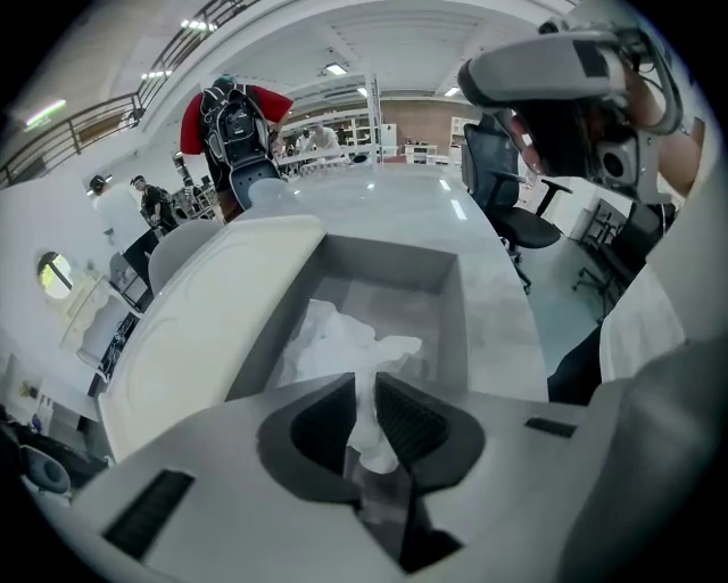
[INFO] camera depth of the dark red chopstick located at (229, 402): not found
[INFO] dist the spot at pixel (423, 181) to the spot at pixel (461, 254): 41.1 cm
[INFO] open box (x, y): (457, 329)
